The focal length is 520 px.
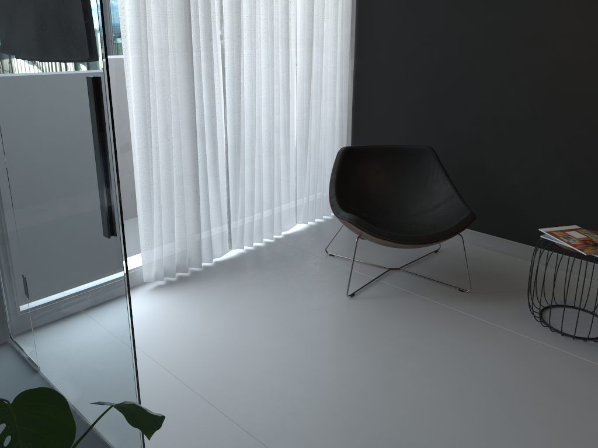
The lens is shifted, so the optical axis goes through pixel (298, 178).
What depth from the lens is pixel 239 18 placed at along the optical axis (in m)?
2.90

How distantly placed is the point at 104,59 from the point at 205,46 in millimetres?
1608

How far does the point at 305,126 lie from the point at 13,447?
9.01ft

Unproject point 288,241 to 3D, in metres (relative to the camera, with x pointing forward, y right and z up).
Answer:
(3.51, -0.07, -0.43)

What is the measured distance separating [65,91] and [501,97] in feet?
8.64

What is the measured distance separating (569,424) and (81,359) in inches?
66.9

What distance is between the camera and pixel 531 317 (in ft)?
8.51

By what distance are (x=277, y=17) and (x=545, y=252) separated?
2178mm

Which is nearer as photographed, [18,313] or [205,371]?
[18,313]

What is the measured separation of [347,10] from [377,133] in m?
0.90

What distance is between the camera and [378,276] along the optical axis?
2.99m

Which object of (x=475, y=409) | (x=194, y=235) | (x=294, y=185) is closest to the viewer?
(x=475, y=409)

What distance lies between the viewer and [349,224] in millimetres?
2668

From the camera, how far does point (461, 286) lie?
2.90m

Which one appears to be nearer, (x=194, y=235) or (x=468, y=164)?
(x=194, y=235)

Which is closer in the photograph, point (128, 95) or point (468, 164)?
point (128, 95)

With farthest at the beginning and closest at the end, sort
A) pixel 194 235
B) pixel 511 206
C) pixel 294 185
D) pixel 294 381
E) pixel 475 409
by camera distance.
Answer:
1. pixel 294 185
2. pixel 511 206
3. pixel 194 235
4. pixel 294 381
5. pixel 475 409

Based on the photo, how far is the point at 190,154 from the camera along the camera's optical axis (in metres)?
2.89

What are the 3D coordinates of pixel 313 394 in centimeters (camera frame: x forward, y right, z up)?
(204, 6, -86)

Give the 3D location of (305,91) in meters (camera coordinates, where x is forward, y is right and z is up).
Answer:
(3.47, 0.04, 0.58)

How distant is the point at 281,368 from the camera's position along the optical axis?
7.20 ft

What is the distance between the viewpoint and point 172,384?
209 cm

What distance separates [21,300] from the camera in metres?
1.24
